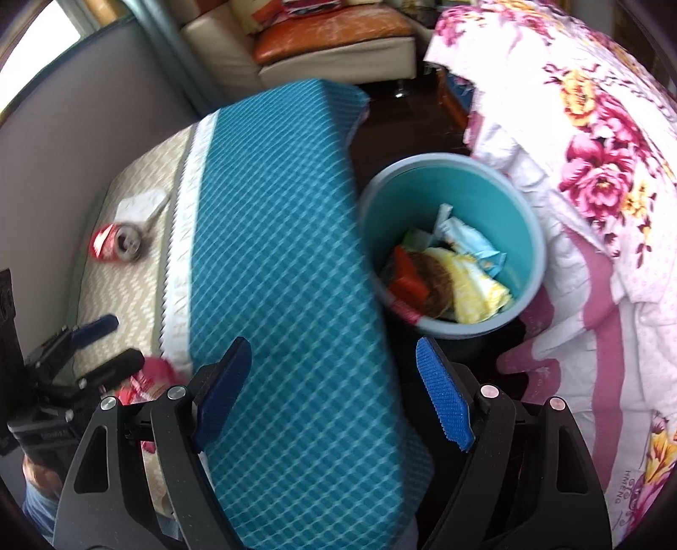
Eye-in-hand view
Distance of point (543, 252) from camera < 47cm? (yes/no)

yes

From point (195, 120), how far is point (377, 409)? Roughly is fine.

About 130cm, straight-line.

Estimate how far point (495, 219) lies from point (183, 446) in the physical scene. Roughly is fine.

I'd say 41cm.

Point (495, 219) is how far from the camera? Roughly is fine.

The camera is 32cm from point (495, 219).

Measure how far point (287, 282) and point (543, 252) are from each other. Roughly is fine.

~29cm

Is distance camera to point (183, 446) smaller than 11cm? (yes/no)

yes

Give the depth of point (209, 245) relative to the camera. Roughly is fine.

27cm or so.

